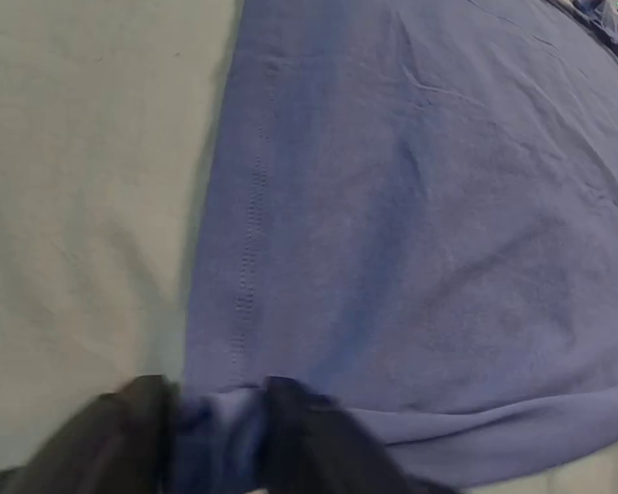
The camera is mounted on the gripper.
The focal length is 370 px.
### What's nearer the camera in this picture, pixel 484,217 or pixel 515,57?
Pixel 484,217

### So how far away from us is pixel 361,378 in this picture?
~13.2 cm

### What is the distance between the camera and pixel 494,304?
~15.7 cm

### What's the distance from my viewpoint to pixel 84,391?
~9.6 cm

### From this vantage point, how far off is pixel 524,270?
~16.7 cm

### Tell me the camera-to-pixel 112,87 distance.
~12.9 cm

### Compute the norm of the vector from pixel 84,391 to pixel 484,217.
~17.7 cm

